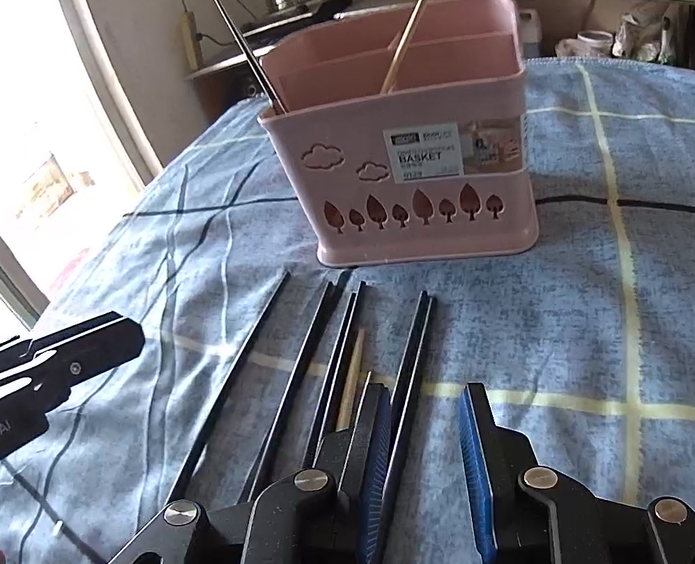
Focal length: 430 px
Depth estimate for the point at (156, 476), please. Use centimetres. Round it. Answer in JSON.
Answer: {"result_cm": 21}
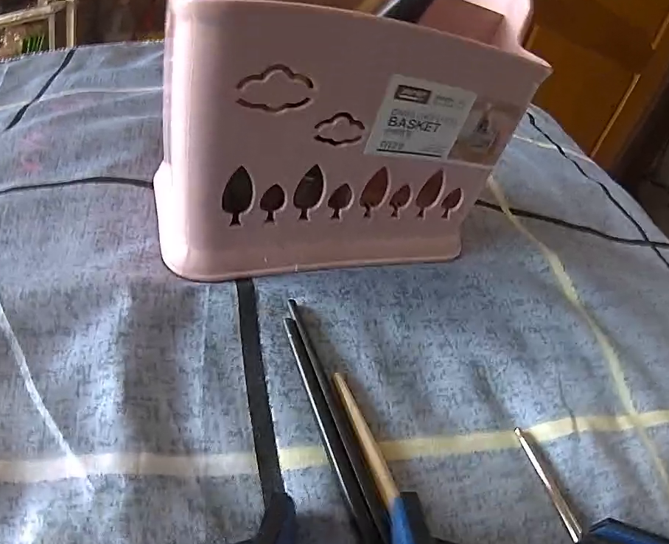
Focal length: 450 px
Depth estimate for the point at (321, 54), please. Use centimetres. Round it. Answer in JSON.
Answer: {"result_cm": 13}
